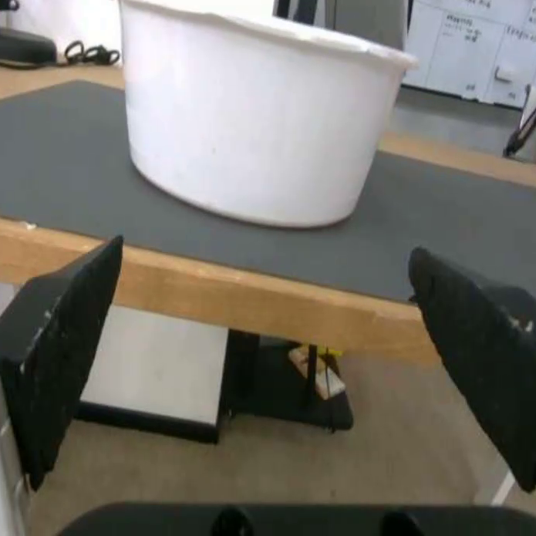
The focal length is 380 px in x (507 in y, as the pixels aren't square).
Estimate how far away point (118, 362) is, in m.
1.08
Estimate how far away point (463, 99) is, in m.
2.82
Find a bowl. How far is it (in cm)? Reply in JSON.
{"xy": [258, 119], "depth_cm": 22.2}
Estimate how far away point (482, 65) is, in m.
2.75
